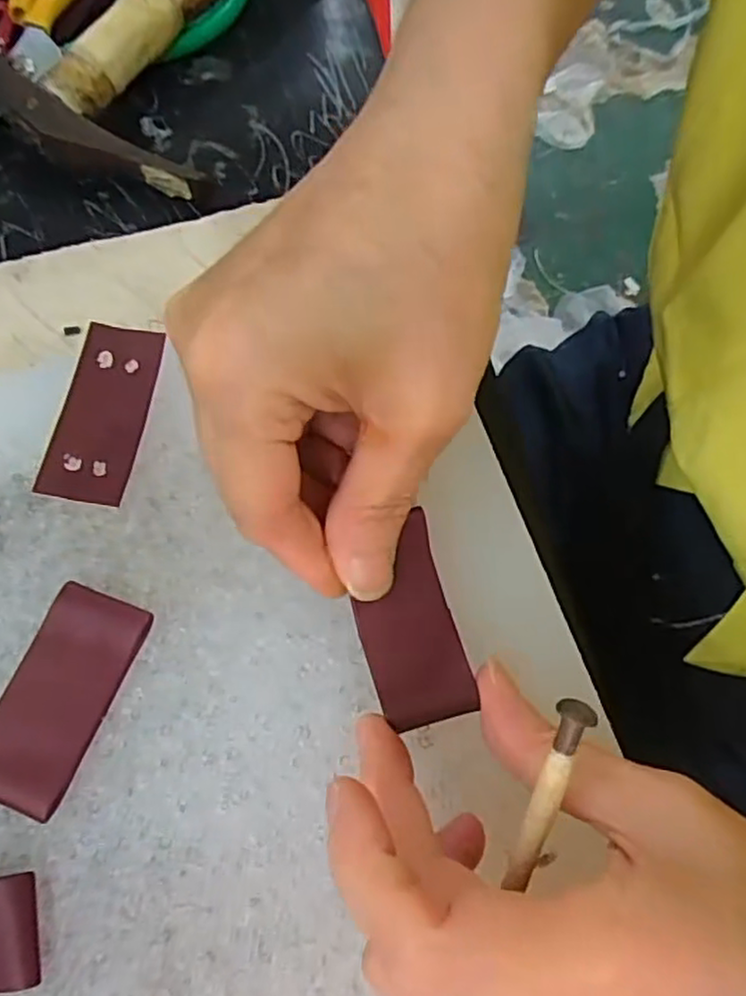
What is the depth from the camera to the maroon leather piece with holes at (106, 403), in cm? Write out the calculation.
Opposite edges: (132, 329), (75, 501)
True span across the view ≈ 5.7 cm
Apparent span = √((132 − 75)² + (501 − 329)²) = 181 px
Focal length ≈ 690 px
Distance = focal length × true span ÷ apparent span = 690 × 5.7 ÷ 181 = 21.7 cm
